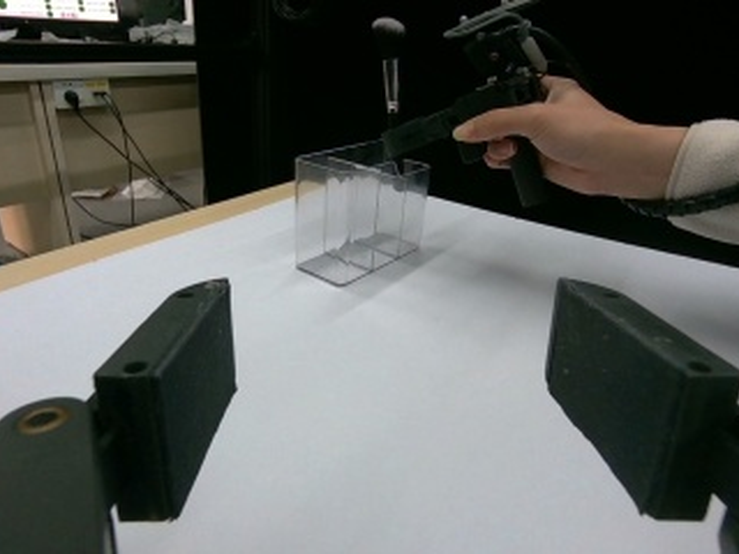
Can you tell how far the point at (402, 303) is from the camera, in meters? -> It's about 0.415 m away.
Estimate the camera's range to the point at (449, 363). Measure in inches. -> That's 13.6 in.
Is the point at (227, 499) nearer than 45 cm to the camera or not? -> Yes
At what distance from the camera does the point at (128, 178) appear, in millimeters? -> 1725 mm.
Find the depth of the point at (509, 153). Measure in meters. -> I'd estimate 0.428 m.
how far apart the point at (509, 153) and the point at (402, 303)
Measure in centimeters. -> 15.6 cm
